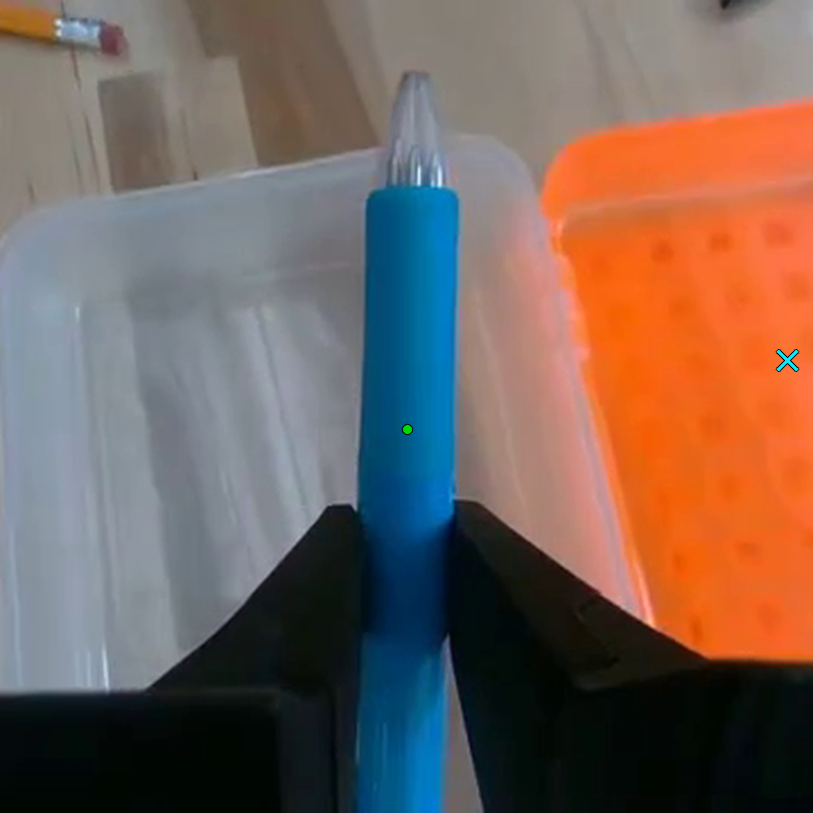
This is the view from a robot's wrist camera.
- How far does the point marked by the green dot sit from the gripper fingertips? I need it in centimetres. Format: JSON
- {"result_cm": 2.0}
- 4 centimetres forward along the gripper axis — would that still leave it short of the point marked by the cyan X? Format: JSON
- {"result": true}
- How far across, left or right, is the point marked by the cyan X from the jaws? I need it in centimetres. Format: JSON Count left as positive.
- {"left_cm": -11.4}
